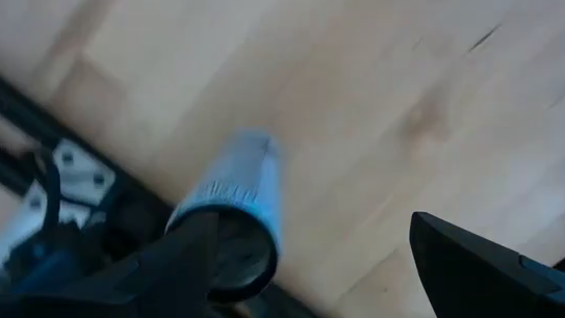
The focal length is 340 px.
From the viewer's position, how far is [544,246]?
33.8cm

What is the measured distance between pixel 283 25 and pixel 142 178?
183 millimetres

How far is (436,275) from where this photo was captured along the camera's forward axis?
0.089m

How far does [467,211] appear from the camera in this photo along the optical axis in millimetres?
324

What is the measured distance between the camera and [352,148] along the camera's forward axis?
30.2cm

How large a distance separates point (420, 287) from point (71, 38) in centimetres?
40.0

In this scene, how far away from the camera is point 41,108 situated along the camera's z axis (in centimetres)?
28.4

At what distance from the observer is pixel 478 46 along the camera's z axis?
0.909 ft

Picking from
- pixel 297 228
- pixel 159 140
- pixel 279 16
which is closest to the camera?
pixel 279 16

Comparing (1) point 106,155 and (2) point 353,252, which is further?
(2) point 353,252

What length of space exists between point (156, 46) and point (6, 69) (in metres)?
0.128

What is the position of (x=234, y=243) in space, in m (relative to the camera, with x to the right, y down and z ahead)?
(-0.022, 0.038, 0.151)

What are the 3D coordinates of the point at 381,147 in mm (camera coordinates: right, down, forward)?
(88, -10, 302)

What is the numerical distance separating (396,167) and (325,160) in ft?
0.218

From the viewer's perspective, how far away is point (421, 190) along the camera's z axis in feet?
1.037

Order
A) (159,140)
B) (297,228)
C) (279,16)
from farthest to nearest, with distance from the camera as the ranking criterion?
(297,228)
(159,140)
(279,16)

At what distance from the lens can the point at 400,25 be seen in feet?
0.890

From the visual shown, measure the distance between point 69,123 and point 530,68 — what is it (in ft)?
1.299

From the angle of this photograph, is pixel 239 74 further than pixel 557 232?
No

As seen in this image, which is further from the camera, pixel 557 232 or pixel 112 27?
pixel 557 232

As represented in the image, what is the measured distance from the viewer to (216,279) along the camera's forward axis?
6.05 inches

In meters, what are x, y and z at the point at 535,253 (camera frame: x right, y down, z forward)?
(0.258, 0.096, 0.340)

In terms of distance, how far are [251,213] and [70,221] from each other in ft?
0.603
